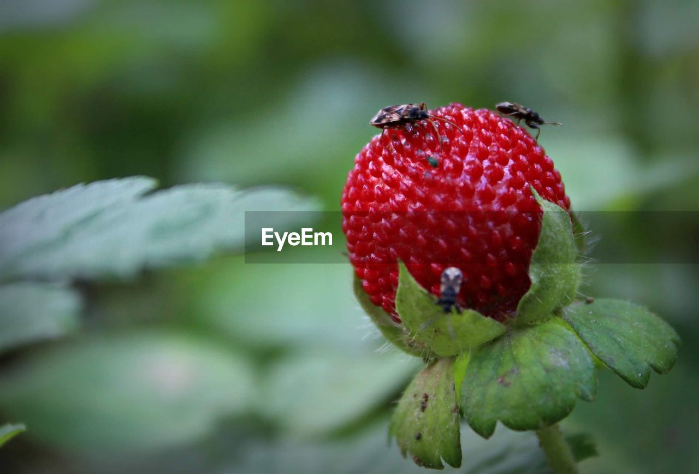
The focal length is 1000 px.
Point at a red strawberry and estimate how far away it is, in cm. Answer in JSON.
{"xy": [449, 208], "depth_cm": 5.4}
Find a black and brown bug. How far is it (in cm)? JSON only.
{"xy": [407, 117], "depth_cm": 5.5}
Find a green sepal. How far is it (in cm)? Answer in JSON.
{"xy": [551, 266], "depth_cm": 5.2}
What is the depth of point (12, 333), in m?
0.056
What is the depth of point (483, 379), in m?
0.051
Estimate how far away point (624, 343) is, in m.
0.052
